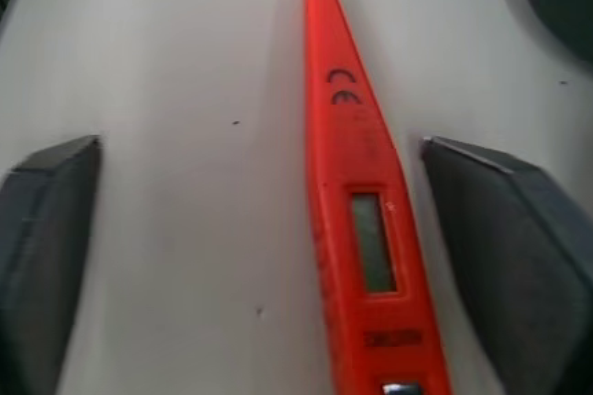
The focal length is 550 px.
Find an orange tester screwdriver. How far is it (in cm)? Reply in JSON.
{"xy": [387, 353], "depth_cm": 8.1}
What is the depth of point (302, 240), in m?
0.097
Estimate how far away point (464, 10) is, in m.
0.116
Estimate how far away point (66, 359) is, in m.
0.088
